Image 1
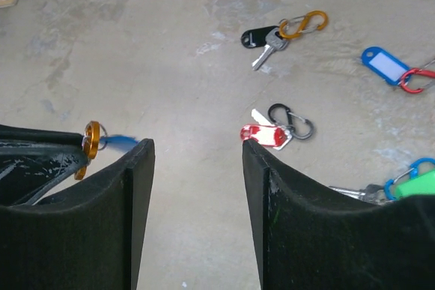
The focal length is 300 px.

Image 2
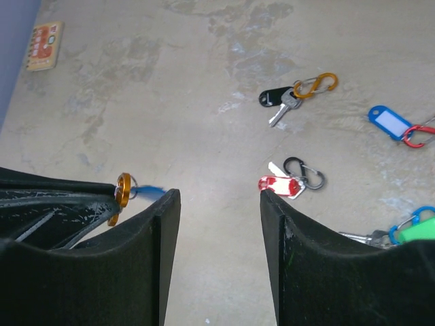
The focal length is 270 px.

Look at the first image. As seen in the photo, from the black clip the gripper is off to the left.
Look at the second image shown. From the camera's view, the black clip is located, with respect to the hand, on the right.
